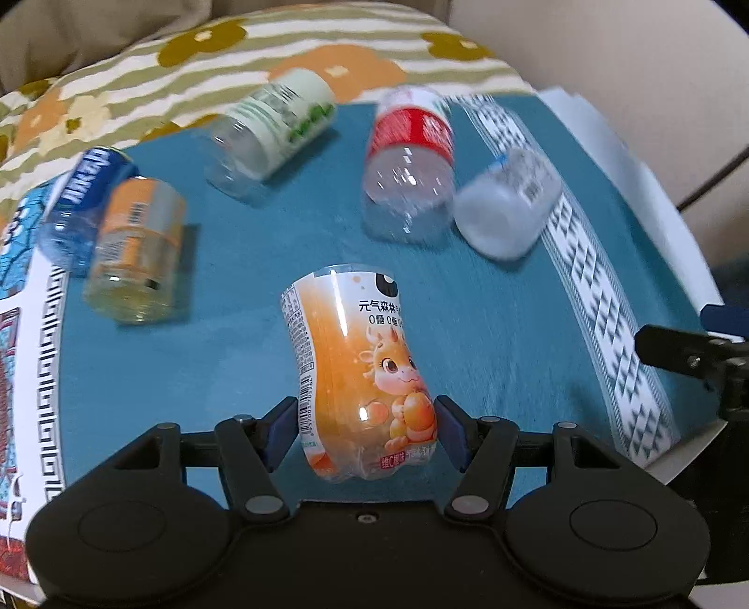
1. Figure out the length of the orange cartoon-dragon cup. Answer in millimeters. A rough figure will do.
Approximately 85 mm
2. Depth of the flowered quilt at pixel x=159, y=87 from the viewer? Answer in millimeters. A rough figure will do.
Approximately 570 mm
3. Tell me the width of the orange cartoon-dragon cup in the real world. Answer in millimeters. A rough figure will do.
Approximately 46 mm
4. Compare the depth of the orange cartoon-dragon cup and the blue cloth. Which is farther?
The blue cloth
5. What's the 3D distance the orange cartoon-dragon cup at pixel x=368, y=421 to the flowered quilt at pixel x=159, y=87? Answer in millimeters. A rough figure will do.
Approximately 890 mm
